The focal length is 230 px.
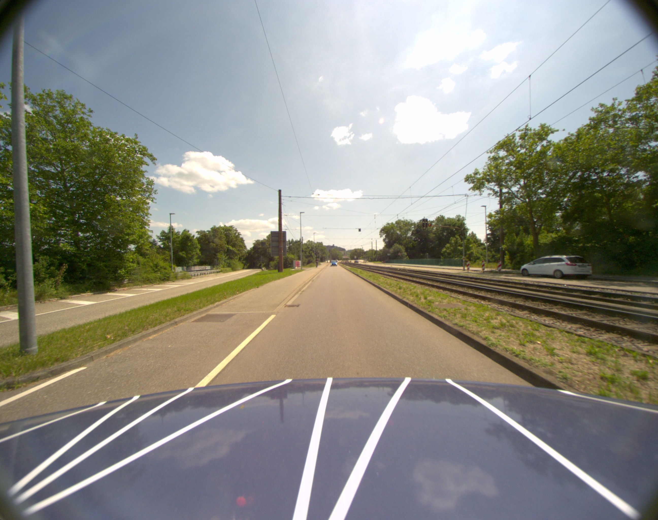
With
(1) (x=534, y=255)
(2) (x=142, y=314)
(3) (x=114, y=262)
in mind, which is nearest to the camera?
(2) (x=142, y=314)

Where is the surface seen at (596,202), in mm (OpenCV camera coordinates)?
(20222, -4532, 17560)

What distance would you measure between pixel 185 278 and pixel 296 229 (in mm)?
16327

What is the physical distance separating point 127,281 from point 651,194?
41.6 meters

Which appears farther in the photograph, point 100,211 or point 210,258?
point 210,258

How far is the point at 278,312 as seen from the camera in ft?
24.5

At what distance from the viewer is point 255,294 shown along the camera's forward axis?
1061cm

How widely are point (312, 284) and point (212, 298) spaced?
752 cm

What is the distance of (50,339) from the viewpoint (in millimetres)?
5103

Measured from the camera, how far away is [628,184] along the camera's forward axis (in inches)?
668

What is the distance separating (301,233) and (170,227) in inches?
785

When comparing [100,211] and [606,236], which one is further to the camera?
[606,236]

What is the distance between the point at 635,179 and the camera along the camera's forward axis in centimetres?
1701

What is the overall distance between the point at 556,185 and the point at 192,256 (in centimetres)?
4603

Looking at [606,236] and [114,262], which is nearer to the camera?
[114,262]

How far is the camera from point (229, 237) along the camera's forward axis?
218ft

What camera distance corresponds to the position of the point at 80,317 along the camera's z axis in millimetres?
8844

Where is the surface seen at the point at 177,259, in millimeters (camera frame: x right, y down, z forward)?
(-23392, -419, 35414)

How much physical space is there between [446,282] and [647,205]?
19.1m

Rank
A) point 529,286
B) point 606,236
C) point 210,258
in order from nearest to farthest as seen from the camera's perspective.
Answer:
point 529,286 → point 606,236 → point 210,258

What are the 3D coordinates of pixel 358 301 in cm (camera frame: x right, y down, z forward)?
(111, 150, 902)

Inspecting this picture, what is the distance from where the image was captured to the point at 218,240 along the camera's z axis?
163 feet

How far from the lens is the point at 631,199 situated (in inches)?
713
